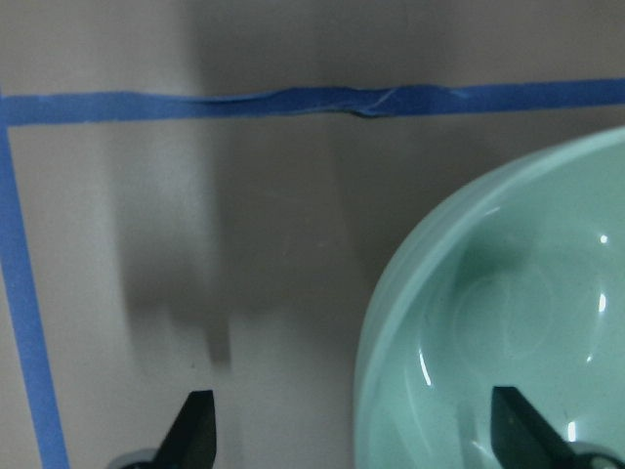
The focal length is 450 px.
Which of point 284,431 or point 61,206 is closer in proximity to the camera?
point 61,206

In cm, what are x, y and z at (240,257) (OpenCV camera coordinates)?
(-2.8, 0.8, 16.8)

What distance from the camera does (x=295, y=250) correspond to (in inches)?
6.68

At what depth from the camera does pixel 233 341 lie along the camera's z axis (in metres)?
0.175

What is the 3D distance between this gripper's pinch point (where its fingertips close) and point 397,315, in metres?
0.034

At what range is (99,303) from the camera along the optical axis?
16.6cm

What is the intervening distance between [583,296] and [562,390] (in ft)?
0.125

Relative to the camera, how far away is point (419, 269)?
0.527 feet

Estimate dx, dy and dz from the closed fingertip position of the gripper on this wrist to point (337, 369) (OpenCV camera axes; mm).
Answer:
(-4, -4, 21)

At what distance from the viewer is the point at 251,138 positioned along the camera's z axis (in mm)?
160

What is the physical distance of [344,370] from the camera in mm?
181

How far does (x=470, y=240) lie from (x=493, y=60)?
0.217 ft

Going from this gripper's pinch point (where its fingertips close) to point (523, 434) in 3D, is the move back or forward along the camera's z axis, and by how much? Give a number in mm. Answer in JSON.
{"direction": "back", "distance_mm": 40}

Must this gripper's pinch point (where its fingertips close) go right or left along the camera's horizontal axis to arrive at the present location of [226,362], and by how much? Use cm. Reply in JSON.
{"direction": "left", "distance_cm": 4.7}

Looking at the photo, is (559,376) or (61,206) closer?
(61,206)

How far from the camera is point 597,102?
0.172 meters

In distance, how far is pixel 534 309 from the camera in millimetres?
176

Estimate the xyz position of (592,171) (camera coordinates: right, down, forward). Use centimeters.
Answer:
(10.2, -2.4, 16.6)

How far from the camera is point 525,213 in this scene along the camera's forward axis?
164mm

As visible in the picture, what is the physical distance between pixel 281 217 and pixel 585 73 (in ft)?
0.412

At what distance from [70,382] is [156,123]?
103 mm

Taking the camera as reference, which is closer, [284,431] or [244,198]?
[244,198]

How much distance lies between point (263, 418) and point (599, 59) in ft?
0.621

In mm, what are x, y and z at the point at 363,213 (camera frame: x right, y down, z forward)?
(18, -9, 170)

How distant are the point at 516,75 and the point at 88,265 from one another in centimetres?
17.0
